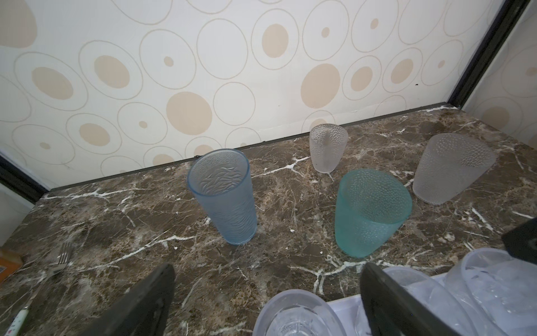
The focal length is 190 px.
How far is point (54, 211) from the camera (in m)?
0.423
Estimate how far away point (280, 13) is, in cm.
37.2
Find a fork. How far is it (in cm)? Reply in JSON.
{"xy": [66, 251], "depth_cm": 35.1}
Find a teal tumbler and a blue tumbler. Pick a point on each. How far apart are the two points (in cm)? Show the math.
Teal tumbler: at (364, 231), depth ≈ 22.2 cm
Blue tumbler: at (219, 179), depth ≈ 29.2 cm
Offset in the image plane ≈ 19.7 cm
Depth offset = 29.2 - 22.2 = 7.0 cm
Straight-line distance = sqrt(offset in the image plane^2 + depth offset^2) = sqrt(19.7^2 + 7.0^2) = 20.9 cm
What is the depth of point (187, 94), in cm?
43.4
